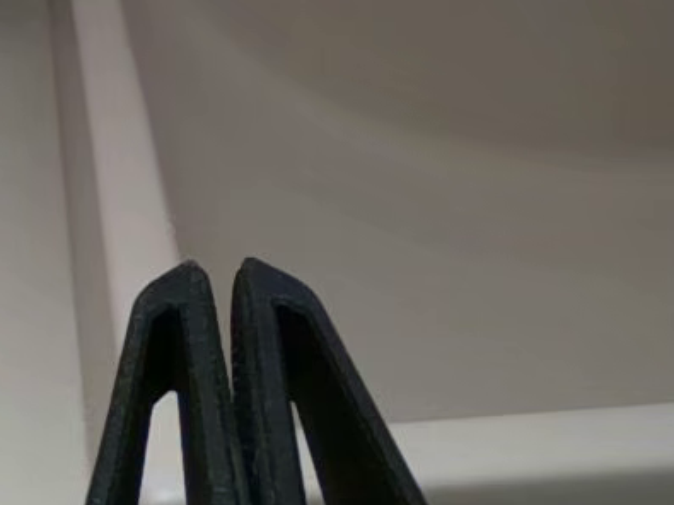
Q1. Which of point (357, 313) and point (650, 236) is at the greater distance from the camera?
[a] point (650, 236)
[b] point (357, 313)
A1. [a]

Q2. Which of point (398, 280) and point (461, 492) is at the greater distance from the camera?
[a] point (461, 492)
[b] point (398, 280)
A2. [b]

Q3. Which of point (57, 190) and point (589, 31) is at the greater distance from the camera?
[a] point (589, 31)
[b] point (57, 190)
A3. [a]

